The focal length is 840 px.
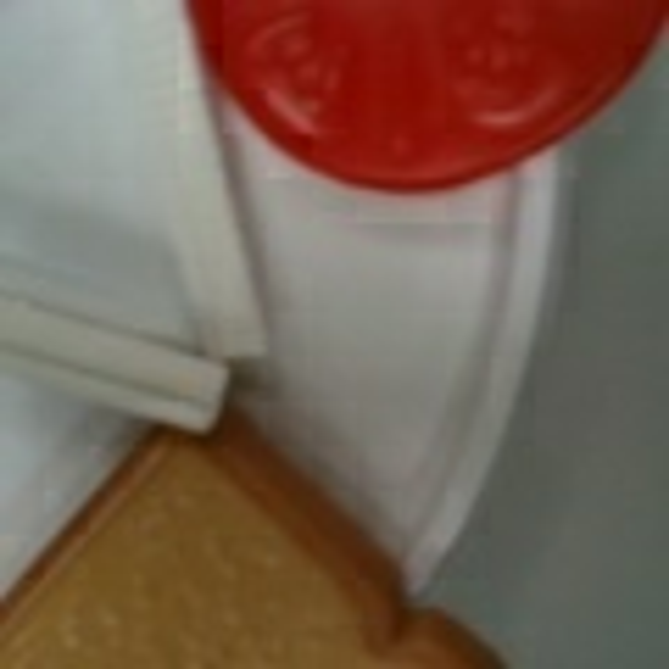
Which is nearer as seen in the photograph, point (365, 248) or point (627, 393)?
point (365, 248)

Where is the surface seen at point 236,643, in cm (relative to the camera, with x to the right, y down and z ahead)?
(-2.1, 4.8, 14.5)

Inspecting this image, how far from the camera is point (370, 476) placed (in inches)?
6.03

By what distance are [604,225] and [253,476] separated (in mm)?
86

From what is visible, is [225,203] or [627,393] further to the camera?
[627,393]

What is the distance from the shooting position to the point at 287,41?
0.124 m

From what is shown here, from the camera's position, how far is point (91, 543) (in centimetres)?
14.7

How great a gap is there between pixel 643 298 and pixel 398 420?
0.199ft

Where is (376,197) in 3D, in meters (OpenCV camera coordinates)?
(0.002, -0.026, 0.136)

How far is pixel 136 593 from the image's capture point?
14.7 centimetres

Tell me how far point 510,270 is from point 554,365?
0.050 metres

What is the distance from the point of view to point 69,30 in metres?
0.131

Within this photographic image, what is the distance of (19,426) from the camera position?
0.505 ft

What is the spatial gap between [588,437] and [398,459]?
0.173 feet

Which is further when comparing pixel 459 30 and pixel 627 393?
pixel 627 393

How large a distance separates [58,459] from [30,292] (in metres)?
0.031

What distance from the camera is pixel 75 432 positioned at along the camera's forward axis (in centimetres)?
15.3

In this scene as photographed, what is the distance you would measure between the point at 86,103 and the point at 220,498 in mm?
67

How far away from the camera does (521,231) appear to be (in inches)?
5.22

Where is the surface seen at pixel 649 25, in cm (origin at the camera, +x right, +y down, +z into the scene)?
(3.8, -4.5, 11.4)

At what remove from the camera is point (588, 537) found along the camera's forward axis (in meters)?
0.189
